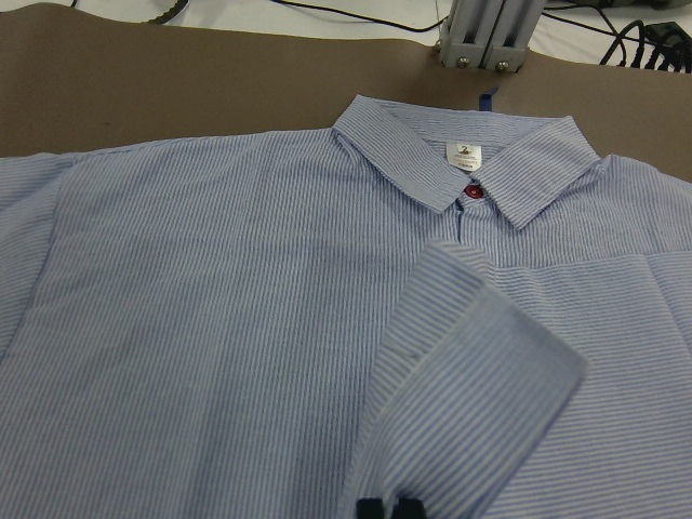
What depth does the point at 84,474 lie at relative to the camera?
23.2 centimetres

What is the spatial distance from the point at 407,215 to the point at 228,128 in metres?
0.143

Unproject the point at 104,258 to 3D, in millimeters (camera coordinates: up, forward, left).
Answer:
(-1, 293, 142)

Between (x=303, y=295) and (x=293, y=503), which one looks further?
(x=303, y=295)

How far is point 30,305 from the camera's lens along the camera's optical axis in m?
0.275

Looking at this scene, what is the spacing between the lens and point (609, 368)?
28.2cm

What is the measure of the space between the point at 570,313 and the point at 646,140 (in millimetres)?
181

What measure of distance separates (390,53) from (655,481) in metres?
0.347

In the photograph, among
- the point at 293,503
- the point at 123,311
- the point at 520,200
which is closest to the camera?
the point at 293,503

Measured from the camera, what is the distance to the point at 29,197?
0.310m

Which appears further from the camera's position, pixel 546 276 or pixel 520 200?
pixel 520 200

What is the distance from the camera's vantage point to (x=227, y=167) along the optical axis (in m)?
0.337

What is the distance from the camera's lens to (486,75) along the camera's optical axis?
0.408 metres

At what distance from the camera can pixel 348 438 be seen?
0.809 feet

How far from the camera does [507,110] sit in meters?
0.392

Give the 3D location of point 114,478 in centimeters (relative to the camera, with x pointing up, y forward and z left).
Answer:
(-10.3, 23.3, 10.9)

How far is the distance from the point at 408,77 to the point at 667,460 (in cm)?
31.1

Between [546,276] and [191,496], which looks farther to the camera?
[546,276]

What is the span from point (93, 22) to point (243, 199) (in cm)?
22.1

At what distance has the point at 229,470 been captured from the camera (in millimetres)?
238

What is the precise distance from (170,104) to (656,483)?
1.243 feet

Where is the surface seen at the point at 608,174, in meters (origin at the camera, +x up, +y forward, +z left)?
(0.060, 0.361, -0.189)

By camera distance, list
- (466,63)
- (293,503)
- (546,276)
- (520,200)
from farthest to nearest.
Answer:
(466,63) → (520,200) → (546,276) → (293,503)
